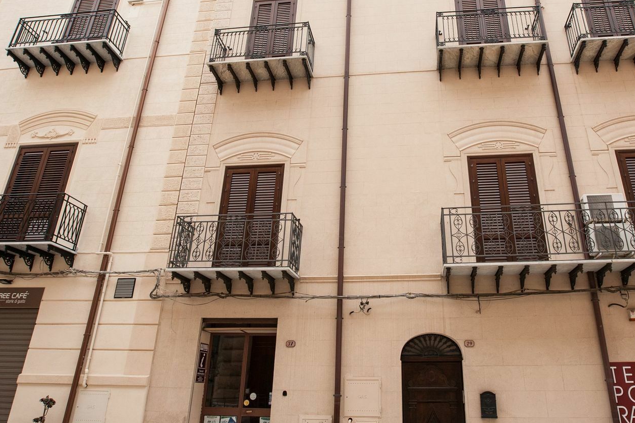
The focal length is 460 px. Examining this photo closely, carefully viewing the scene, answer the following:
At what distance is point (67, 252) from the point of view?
1050 centimetres

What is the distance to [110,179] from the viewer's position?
446 inches

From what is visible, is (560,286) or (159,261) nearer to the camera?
(560,286)

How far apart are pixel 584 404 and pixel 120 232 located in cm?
992

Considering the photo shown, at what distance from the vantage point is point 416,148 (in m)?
9.98

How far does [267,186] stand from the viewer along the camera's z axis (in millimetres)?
10503

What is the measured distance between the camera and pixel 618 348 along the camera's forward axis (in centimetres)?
772

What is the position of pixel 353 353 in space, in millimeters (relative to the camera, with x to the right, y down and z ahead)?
(727, 2692, 8787)

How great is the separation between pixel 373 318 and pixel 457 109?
5.03 metres

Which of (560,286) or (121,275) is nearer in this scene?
(560,286)

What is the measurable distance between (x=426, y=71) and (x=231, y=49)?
16.4 ft

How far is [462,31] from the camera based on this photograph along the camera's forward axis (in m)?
10.8

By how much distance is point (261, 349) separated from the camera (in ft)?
32.1

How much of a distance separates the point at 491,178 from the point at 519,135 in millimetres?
1213

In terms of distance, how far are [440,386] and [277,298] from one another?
3573 millimetres

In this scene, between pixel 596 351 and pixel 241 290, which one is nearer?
pixel 596 351

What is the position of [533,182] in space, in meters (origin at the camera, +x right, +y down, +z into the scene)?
(4.54, -0.60, 9.12)

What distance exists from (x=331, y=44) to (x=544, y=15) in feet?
17.3

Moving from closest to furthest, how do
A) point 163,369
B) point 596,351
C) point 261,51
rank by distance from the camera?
point 596,351
point 163,369
point 261,51

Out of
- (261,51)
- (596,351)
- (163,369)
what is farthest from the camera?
(261,51)

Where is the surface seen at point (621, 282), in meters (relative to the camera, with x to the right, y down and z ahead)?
(5.70, 1.33, 8.03)

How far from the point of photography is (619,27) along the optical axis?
9888mm

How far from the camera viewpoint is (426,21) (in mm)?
11180
